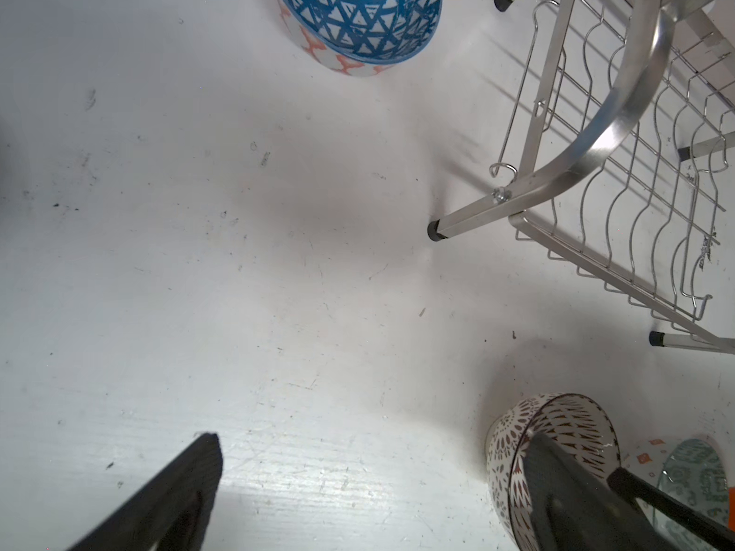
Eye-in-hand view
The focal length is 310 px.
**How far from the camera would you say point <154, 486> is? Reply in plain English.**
I'd estimate 74mm.

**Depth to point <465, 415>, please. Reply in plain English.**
266mm or so.

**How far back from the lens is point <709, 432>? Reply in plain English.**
Close to 394mm.

